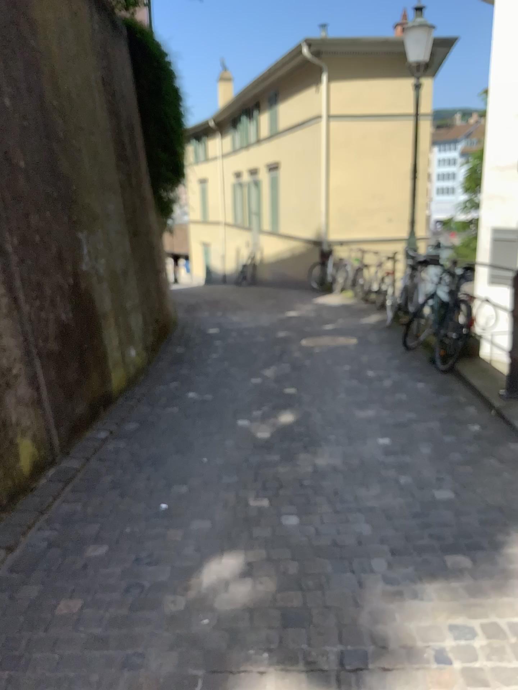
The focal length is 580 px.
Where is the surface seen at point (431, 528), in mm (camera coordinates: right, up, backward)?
(768, -831, -2611)

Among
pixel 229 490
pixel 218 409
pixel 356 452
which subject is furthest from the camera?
pixel 218 409

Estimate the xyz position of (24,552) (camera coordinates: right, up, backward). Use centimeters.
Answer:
(-106, -94, -262)

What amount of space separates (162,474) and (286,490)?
2.53 ft

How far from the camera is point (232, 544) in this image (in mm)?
2582

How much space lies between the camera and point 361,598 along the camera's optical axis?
2.16m

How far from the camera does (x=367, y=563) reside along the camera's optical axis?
2.38 m

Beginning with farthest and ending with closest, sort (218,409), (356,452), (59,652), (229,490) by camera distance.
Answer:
1. (218,409)
2. (356,452)
3. (229,490)
4. (59,652)

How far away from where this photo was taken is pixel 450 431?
150 inches

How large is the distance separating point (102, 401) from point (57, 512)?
66.7 inches

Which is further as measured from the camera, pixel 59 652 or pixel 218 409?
pixel 218 409

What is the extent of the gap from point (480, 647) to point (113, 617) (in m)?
1.27

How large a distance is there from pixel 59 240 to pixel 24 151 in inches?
25.7

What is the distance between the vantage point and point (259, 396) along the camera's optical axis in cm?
494

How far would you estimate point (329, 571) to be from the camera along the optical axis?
2338 millimetres

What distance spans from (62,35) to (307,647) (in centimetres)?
481

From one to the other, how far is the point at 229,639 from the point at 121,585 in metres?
0.57

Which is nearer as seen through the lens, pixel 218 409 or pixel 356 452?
pixel 356 452

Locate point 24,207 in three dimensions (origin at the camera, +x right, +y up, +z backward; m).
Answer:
(-1.38, 0.80, -3.42)

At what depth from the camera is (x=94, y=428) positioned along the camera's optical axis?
419 cm

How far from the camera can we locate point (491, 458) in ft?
11.0

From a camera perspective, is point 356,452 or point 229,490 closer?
point 229,490

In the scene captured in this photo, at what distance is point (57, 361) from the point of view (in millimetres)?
3650
